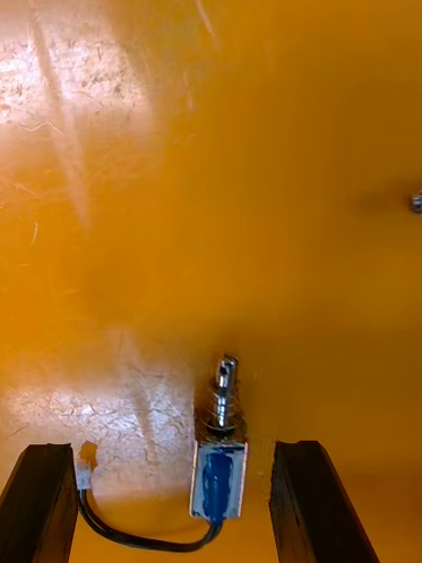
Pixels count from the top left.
**Please give distance of point (238, 371) from point (341, 426). Measure in mm. Roughly is fine.**
37

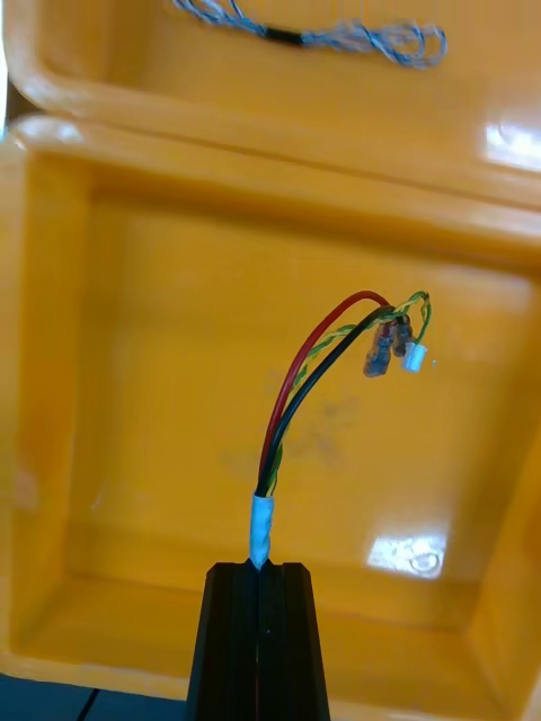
**Please give distance of point (272, 5) from point (355, 98). Measure in mm. Roughly is fine.**
63

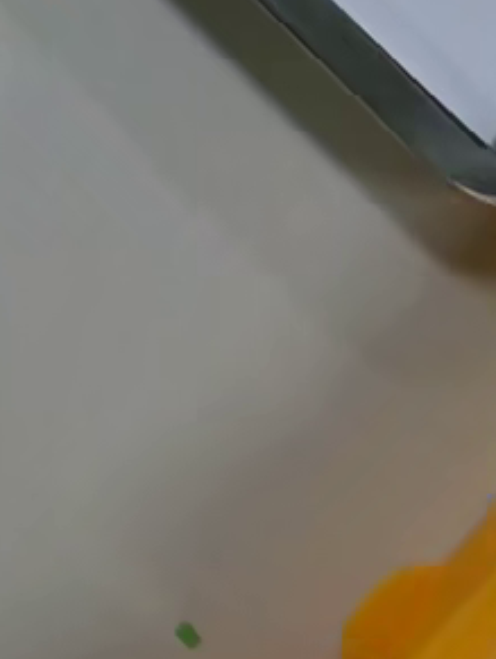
**Please give distance of point (207, 524) from point (73, 116). Measure in mm. Roughly is fine.**
121

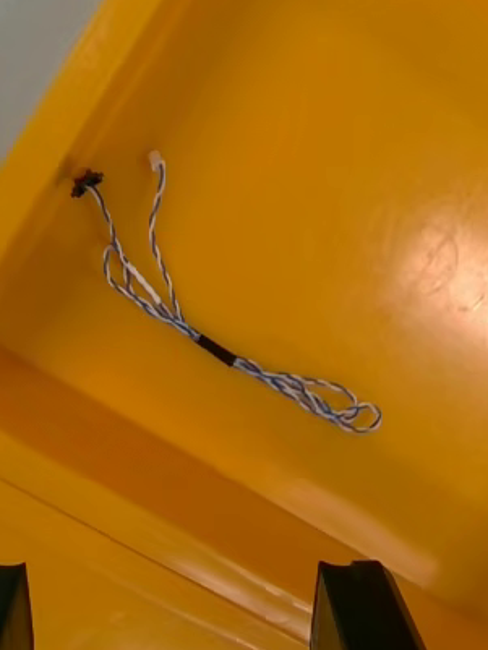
**Please give distance of point (7, 127) from point (190, 491). Measure in mm. Roughly is fine.**
171

